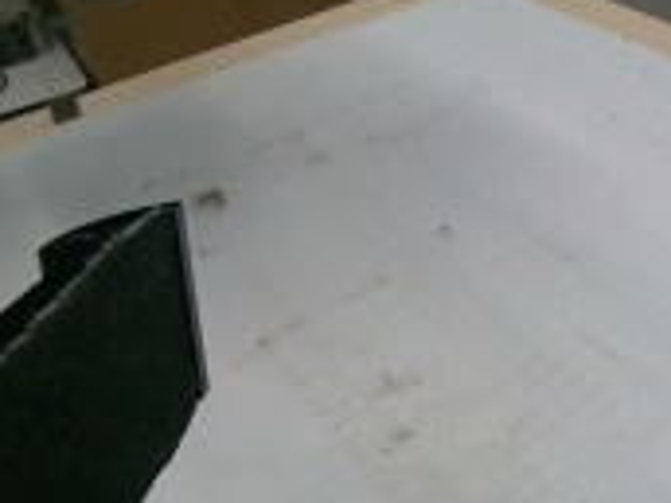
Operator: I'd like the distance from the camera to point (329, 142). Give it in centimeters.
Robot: 58.3cm.
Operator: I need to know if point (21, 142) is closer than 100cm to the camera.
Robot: Yep.
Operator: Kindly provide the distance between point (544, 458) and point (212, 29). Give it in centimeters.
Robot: 198.0cm.
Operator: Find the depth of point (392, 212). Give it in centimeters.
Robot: 50.1cm.
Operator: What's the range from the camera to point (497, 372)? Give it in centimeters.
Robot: 38.4cm.
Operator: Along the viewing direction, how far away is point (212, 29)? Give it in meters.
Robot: 2.177m.
